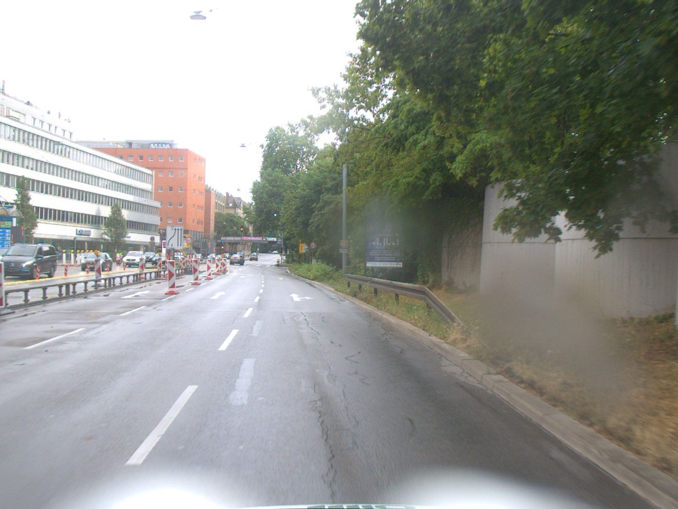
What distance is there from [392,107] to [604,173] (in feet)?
35.1

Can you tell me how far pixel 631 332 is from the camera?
9698 millimetres

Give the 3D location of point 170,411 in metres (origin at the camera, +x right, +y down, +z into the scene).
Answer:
(-1.63, 1.45, 6.59)

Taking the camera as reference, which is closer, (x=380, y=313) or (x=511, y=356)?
(x=511, y=356)

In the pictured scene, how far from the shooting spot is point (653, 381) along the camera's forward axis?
7.62 metres

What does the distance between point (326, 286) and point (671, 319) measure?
1024 inches

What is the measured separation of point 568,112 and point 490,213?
10072mm

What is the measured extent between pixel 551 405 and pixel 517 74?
4.31m

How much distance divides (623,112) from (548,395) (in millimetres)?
3139

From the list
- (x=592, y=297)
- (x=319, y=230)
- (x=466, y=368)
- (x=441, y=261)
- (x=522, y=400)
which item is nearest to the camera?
(x=522, y=400)

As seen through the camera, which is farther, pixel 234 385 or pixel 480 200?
pixel 480 200

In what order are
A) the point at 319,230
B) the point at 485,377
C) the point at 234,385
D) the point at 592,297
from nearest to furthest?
the point at 234,385
the point at 485,377
the point at 592,297
the point at 319,230

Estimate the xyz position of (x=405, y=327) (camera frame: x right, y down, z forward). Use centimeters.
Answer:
(142, 147, 1458)

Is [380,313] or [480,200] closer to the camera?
[380,313]

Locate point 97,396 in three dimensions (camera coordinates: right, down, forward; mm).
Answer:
(-2590, 1448, 7287)

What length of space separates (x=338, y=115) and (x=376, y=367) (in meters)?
15.2

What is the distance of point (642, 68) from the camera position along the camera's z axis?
316 inches

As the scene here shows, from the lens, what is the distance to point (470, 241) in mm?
21442

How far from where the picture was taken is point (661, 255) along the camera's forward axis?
11.6 m

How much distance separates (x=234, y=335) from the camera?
13.0 m

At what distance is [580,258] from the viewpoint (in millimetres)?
12987

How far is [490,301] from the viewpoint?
16.5 metres

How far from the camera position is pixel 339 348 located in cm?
1132
